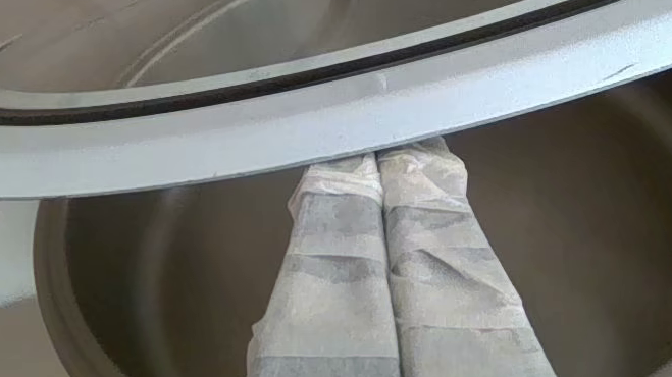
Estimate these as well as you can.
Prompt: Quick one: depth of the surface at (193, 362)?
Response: Roughly 31.5cm

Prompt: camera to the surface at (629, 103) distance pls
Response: Roughly 32.9cm

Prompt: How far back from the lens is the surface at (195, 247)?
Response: Roughly 36.1cm

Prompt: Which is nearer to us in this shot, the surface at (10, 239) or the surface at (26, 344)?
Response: The surface at (10, 239)

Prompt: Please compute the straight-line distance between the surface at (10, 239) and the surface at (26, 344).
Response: Roughly 11.2cm

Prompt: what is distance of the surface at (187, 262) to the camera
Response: Roughly 35.8cm

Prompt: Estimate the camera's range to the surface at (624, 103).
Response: Roughly 33.1cm

